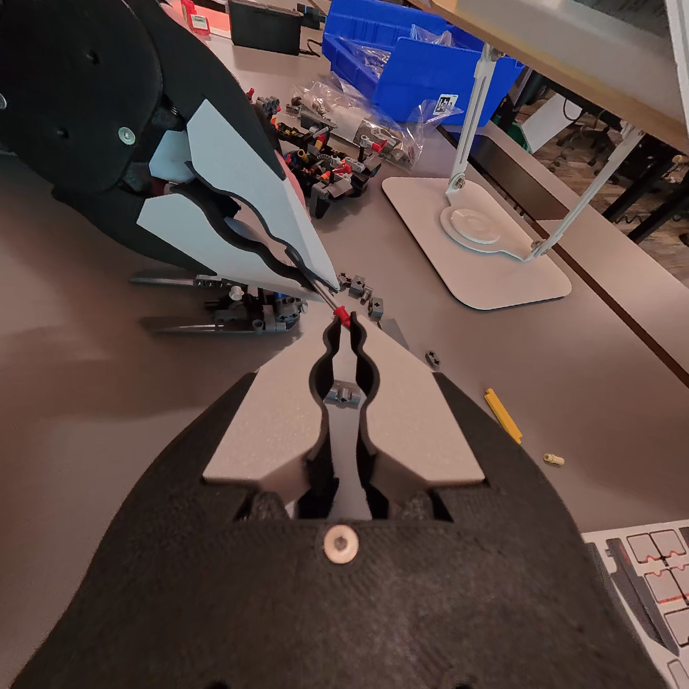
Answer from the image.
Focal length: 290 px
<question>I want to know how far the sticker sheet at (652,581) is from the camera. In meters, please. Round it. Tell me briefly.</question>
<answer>The sticker sheet at (652,581) appears at a camera distance of 0.17m.</answer>
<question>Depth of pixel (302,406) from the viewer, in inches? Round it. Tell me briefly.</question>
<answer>The estimated depth of pixel (302,406) from the camera is 3in.</answer>
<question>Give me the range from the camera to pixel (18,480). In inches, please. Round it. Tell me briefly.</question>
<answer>The range from the camera to pixel (18,480) is 6in.</answer>
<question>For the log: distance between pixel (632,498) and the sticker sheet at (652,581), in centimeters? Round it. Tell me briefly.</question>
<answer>Pixel (632,498) and the sticker sheet at (652,581) are 5cm apart.</answer>
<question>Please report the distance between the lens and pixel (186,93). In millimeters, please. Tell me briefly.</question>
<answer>The estimated depth of pixel (186,93) from the camera is 116mm.</answer>
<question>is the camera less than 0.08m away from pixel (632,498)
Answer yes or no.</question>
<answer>no</answer>
